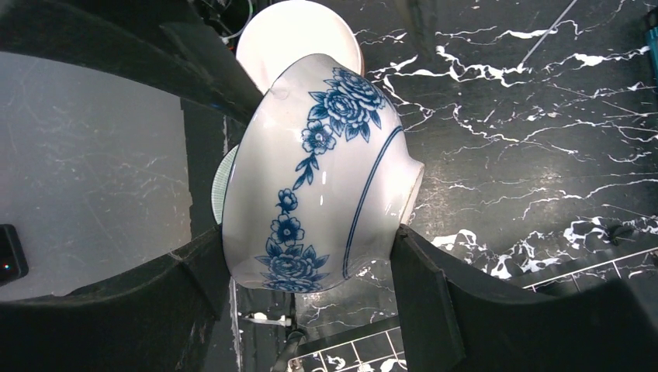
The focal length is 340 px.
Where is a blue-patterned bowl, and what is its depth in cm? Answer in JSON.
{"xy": [318, 178], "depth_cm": 11.7}
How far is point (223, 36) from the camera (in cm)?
39.7
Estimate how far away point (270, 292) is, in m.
0.42
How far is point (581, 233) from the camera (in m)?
0.36
